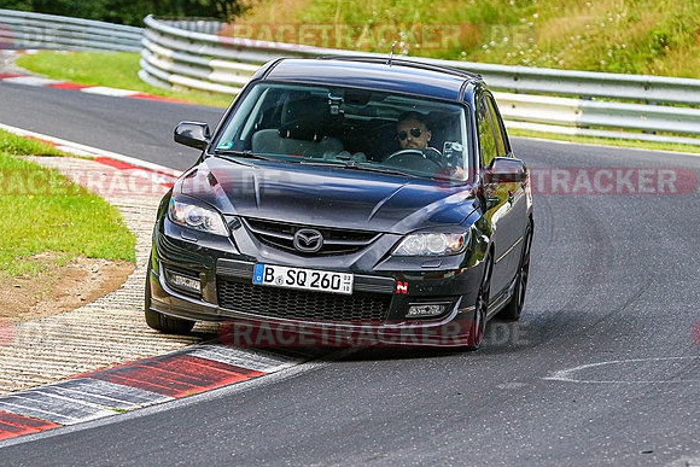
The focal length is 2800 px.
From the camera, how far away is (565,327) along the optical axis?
1903 centimetres

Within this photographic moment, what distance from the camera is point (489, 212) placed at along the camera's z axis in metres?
17.7

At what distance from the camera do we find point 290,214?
16.1m

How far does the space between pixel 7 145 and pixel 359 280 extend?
57.2 ft

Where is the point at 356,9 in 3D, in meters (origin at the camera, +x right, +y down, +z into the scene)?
(0.15, -5.00, 62.31)

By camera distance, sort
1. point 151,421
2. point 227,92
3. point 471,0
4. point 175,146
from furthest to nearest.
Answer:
point 471,0
point 227,92
point 175,146
point 151,421

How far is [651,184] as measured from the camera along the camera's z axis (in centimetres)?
3391

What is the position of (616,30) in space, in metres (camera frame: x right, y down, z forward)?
(5.17, -3.94, 54.34)

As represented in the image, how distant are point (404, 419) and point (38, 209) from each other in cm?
1235

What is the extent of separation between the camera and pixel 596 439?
13210mm

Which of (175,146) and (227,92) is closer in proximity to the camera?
(175,146)

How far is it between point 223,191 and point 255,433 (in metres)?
3.62

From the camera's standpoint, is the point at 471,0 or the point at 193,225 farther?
the point at 471,0

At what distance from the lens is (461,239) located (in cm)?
1656

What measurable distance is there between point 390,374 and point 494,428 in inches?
95.3

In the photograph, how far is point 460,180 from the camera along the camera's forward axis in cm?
1793

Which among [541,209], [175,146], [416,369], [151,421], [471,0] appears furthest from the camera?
[471,0]

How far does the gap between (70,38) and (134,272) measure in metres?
56.9

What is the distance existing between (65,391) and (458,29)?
4399 cm

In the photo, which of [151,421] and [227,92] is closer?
[151,421]

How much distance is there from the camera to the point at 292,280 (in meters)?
16.0

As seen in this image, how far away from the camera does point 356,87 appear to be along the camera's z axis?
18.9 meters

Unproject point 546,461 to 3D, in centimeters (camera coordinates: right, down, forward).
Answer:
(87, 101, 1245)
